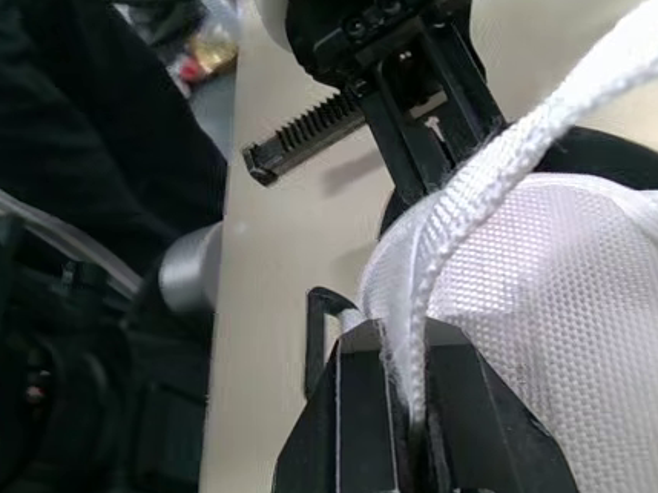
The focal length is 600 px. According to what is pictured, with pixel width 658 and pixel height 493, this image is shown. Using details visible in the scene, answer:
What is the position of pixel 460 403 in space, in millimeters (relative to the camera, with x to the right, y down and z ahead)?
(15, 18, 66)

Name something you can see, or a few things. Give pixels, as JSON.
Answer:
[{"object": "white strap", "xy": [585, 89]}]

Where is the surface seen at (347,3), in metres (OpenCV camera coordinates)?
(0.005, -0.058, 0.148)

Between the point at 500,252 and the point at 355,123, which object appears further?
the point at 355,123

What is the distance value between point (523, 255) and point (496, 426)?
6.5 cm

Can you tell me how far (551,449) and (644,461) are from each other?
0.042m

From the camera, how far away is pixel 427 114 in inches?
6.03

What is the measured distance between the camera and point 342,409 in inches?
2.65

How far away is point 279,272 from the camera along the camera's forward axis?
0.231 m

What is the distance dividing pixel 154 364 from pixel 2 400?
8.8 cm

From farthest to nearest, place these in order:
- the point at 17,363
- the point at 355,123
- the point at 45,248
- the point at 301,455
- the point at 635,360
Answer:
the point at 45,248, the point at 17,363, the point at 355,123, the point at 635,360, the point at 301,455

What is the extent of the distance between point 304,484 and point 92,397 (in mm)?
262

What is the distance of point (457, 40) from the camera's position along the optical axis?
150 mm

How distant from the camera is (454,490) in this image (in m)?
0.059

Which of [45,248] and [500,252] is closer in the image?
[500,252]

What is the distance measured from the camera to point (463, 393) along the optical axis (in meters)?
0.067

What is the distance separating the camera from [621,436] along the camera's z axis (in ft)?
0.312

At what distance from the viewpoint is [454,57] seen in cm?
14.9
